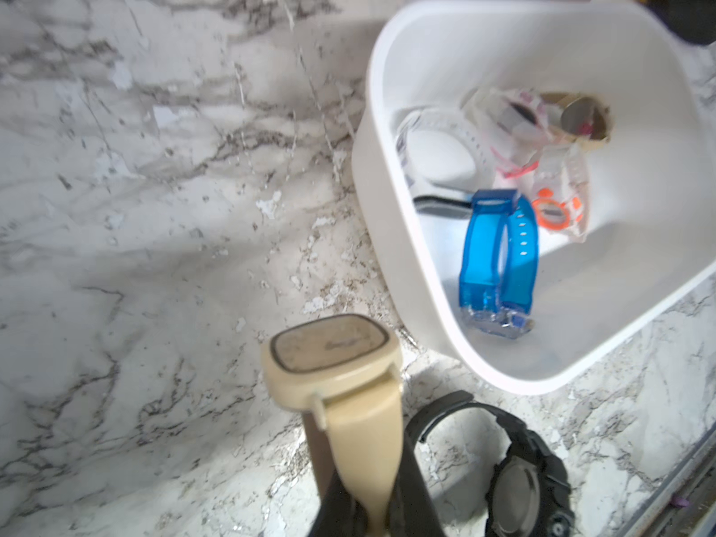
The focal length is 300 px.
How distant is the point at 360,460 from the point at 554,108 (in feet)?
0.896

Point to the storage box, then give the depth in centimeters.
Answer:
(375, 153), 11.8 centimeters

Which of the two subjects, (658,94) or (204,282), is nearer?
(204,282)

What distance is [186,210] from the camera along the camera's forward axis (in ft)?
0.481

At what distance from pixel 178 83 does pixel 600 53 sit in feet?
0.841

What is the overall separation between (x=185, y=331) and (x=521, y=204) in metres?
0.187

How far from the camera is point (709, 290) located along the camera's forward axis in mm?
289

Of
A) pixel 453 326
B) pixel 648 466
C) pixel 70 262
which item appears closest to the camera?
pixel 453 326

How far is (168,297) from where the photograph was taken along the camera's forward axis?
0.457 ft

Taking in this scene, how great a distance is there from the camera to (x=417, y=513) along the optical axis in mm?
62

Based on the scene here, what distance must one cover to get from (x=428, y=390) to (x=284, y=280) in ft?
0.331

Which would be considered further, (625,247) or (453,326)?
(625,247)

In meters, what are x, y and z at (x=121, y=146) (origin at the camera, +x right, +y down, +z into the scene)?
(-0.106, -0.051, 0.142)

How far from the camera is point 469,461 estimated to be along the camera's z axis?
17.5cm

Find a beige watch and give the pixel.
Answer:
(333, 354)

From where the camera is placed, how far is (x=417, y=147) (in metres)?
0.181

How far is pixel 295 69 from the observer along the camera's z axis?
17.4 cm

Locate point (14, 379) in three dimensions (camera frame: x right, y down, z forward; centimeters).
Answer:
(-13.0, 3.9, 12.0)

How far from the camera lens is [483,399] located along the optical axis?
7.27 inches
